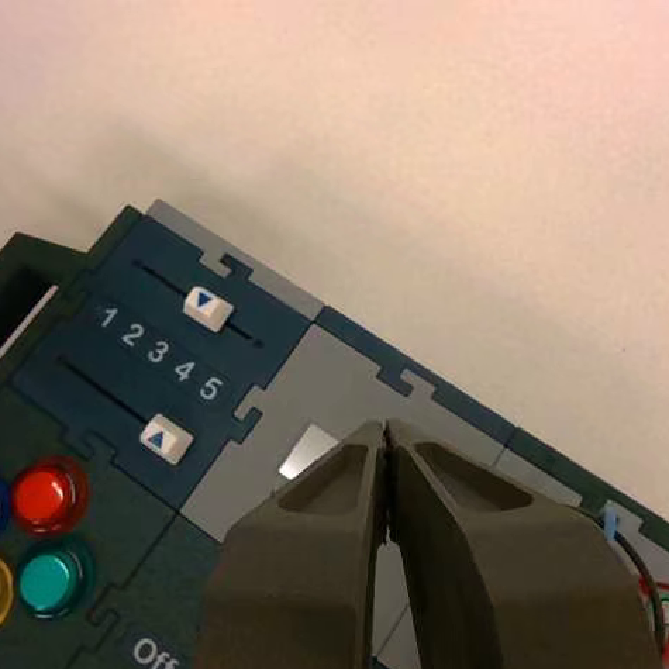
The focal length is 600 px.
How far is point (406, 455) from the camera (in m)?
0.115
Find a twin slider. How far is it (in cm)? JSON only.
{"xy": [168, 441], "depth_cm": 24.2}
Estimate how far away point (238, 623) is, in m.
0.069
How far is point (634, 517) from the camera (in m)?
0.240
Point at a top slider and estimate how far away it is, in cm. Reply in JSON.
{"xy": [210, 309], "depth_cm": 25.5}
